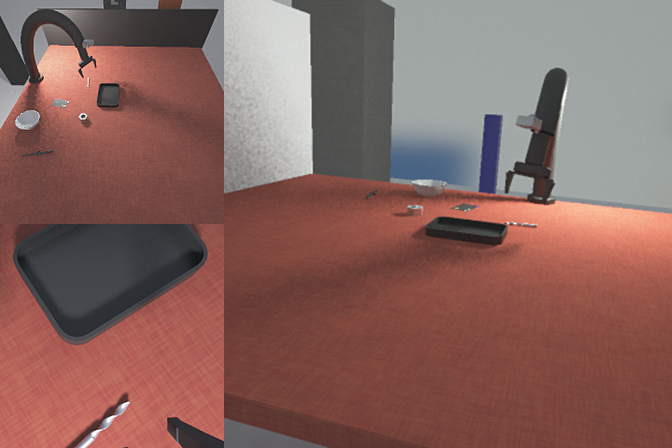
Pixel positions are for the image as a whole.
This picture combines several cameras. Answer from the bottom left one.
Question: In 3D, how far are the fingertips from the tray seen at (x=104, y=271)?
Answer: 16.5 centimetres

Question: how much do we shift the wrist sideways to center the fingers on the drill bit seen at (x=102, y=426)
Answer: right: 1.8 centimetres

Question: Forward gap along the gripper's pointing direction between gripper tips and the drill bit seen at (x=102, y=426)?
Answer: 6.6 centimetres

